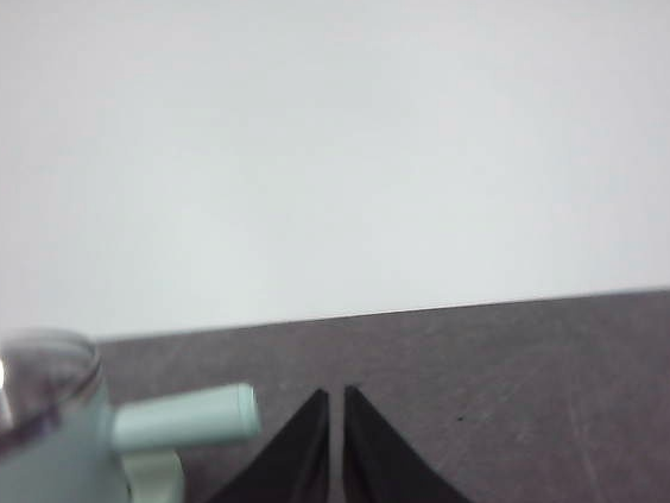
Before approaching the steamer at 27,459, the arm must first move 142 mm left and 96 mm down.
The photo places the steamer at 27,459 at a depth of 248 mm.
